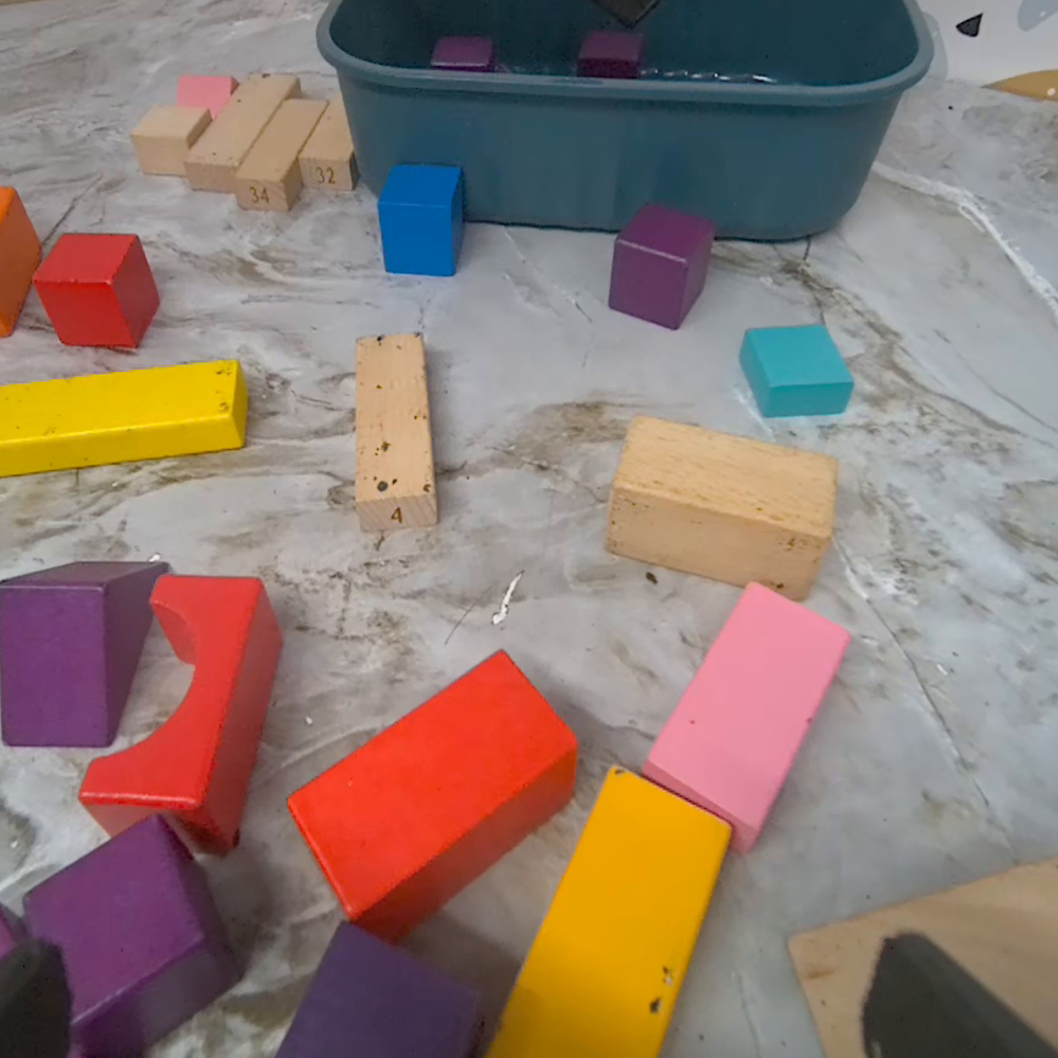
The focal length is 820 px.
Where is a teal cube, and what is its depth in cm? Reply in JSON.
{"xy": [796, 369], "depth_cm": 27.7}
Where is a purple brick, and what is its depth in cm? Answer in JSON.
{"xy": [71, 613], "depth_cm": 21.4}
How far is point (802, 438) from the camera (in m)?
0.278
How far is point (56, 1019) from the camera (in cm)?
9.3
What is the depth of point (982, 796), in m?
0.200
